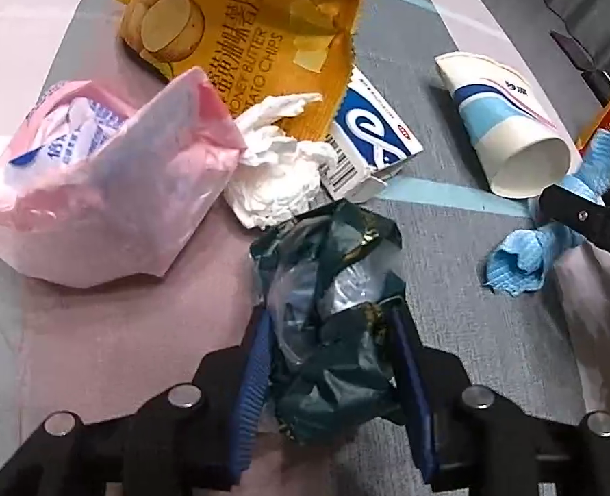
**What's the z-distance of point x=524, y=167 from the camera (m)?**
0.21

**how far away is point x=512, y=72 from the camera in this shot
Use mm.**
243

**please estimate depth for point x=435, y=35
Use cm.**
29

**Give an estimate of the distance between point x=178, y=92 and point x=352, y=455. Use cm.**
13

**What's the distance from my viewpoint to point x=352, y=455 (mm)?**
142

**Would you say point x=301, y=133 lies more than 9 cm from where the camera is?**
Yes

